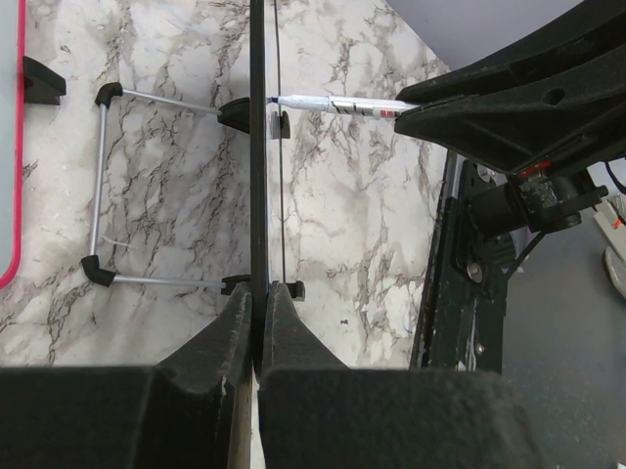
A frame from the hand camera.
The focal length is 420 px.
Query: Is the white marker seen at (338, 105) beyond where the jaws end up after a 0.08 m advance along their pointing direction?
Options: No | Yes
Result: Yes
Query: Is the white marker seen at (338, 105) on the left or right of the gripper as seen in the photo?
Options: left | right
Result: right
